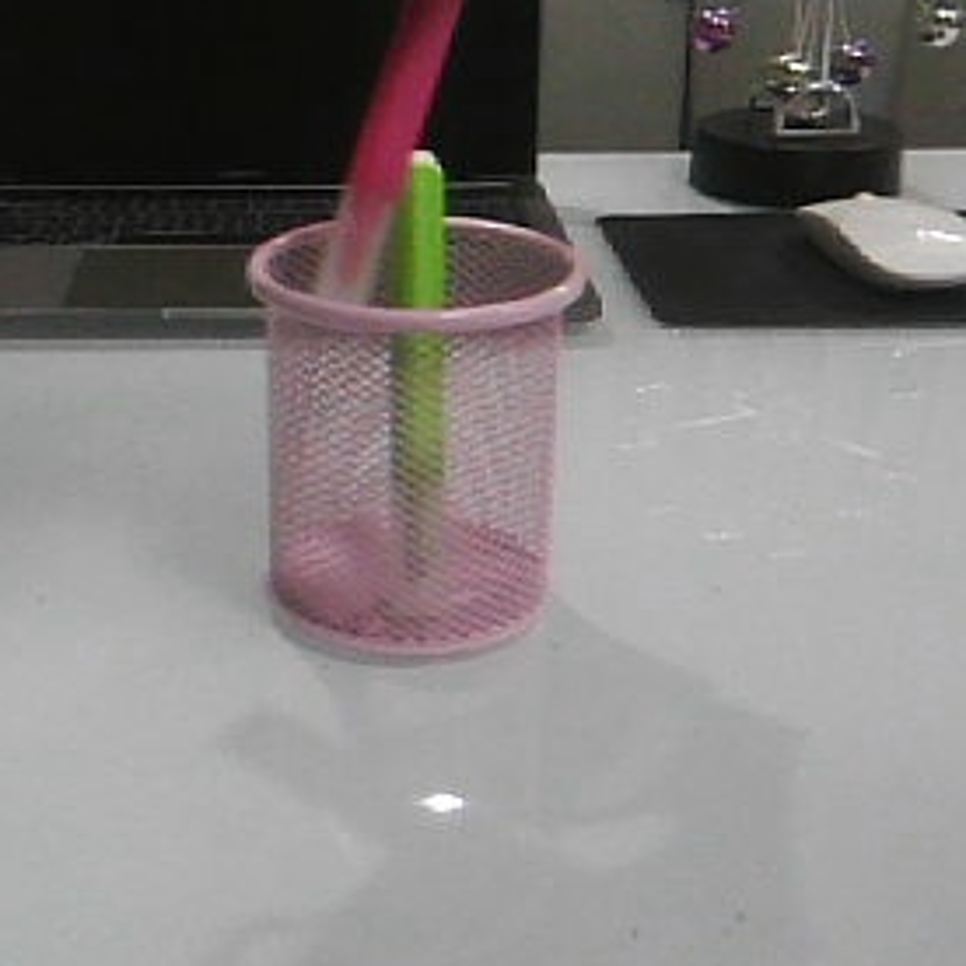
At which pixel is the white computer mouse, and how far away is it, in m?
(911, 243), 0.731 m
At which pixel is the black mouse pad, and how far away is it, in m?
(841, 260), 0.741 m
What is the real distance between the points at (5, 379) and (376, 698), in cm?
26.8
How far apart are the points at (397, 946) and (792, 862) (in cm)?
9.4
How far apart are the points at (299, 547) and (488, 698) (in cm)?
6.5
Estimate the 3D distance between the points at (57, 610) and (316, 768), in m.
0.11
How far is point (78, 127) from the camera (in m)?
0.88
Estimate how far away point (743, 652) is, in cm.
46.8
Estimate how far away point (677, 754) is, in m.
0.42
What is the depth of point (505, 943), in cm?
36.0
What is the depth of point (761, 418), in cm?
62.2
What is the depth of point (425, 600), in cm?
45.2
